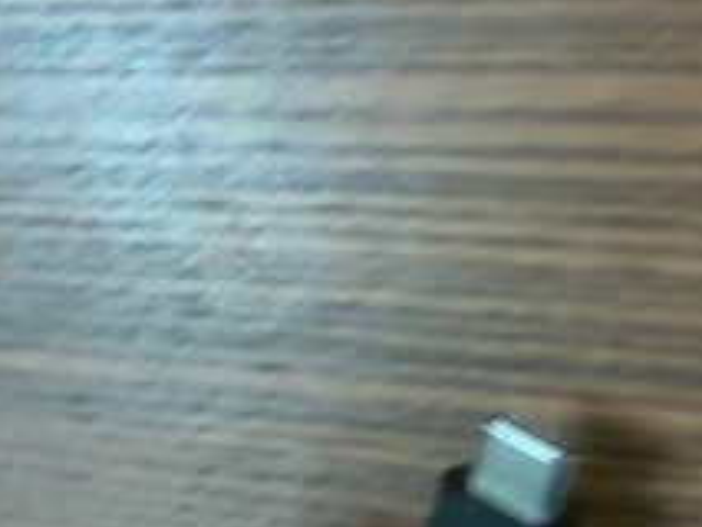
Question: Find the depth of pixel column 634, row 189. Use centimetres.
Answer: roughly 9.4 cm

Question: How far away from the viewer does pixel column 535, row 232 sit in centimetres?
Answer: roughly 9.7 cm

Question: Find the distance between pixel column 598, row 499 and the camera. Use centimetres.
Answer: roughly 9.7 cm

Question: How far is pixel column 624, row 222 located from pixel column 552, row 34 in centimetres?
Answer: roughly 1.8 cm

